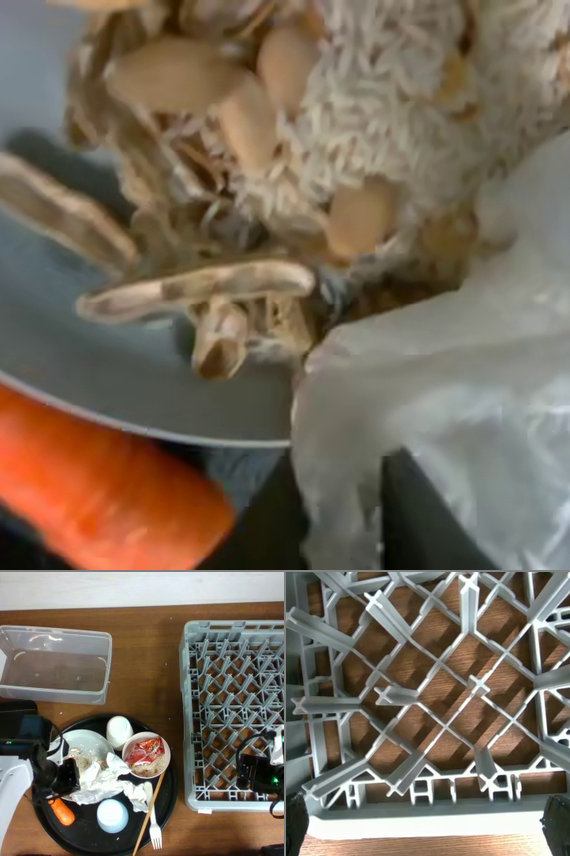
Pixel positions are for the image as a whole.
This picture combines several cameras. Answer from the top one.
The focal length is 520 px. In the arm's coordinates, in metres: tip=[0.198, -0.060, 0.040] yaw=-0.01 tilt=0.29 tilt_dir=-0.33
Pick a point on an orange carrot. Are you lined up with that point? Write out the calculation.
Orange carrot: at (35, 459)
Where the gripper would land: (304, 354)
Gap right in the picture ≈ -0.067 m
Gap up in the picture ≈ -0.023 m
Picture right, in the arm's axes = (cos(yaw), sin(yaw)) = (cos(-0.01), sin(-0.01)) = (1.000, -0.010)
Picture up, in the arm's axes = (-sin(yaw), cos(yaw)) = (0.010, 1.000)
Move = gap right × picture right + gap up × picture up = -0.067 × (1.000, -0.010) + (-0.023) × (0.010, 1.000) = (-0.067, -0.022) m
New position = tip + move = (0.198, -0.060) + (-0.067, -0.022) = (0.131, -0.082) m
Distance to move = √((-0.067)² + (-0.022)²) = 0.071 m
Lined up (within 0.02 m)? 0.071 ≥ 0.02, so no
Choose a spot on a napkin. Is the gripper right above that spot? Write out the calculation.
Napkin: at (557, 349)
Where the gripper would land: (304, 354)
Gap right in the picture ≈ 0.040 m
Gap up in the picture ≈ 0.019 m
Picture right, in the arm's axes = (cos(yaw), sin(yaw)) = (cos(-0.01), sin(-0.01)) = (1.000, -0.010)
Picture up, in the arm's axes = (-sin(yaw), cos(yaw)) = (0.010, 1.000)
Move = gap right × picture right + gap up × picture up = 0.040 × (1.000, -0.010) + 0.019 × (0.010, 1.000) = (0.040, 0.019) m
New position = tip + move = (0.198, -0.060) + (0.040, 0.019) = (0.238, -0.041) m
Distance to move = √(0.040² + 0.019²) = 0.044 m
Lined up (within 0.02 m)? 0.044 ≥ 0.02, so no
